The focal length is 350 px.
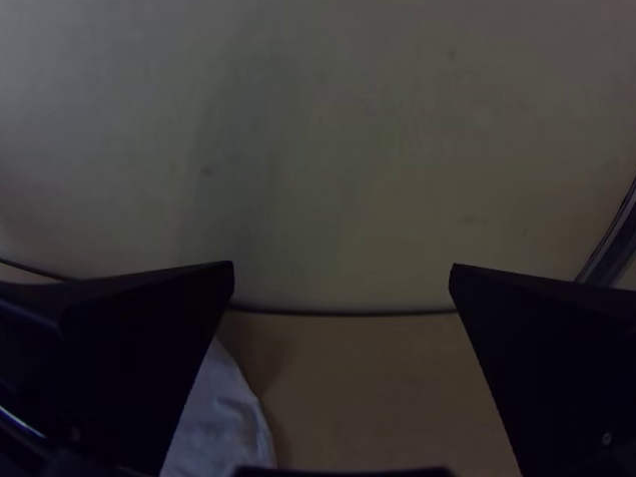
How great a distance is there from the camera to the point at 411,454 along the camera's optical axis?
0.288 meters

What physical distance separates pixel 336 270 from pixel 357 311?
0.255 feet

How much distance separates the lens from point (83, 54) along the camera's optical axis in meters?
0.218

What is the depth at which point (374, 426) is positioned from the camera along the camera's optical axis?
312 mm

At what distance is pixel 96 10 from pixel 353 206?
0.295m

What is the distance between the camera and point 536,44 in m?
0.203

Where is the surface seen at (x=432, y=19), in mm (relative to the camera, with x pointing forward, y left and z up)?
(201, -82, 156)

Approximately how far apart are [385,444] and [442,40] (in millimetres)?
366

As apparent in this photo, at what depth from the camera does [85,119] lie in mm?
261

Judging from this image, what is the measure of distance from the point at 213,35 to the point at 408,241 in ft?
0.872

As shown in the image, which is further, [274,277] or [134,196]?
[274,277]

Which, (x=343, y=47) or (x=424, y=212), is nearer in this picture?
(x=343, y=47)

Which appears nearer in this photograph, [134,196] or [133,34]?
[133,34]

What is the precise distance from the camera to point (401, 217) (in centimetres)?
32.9

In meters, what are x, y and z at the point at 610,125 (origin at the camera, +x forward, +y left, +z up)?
(0.244, -0.301, 0.103)

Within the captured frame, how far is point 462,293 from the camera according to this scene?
3.86 inches

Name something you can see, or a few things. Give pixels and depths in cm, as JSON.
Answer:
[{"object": "shirt", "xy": [218, 428], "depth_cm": 30.0}]

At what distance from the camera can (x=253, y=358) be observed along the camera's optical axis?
1.193 feet
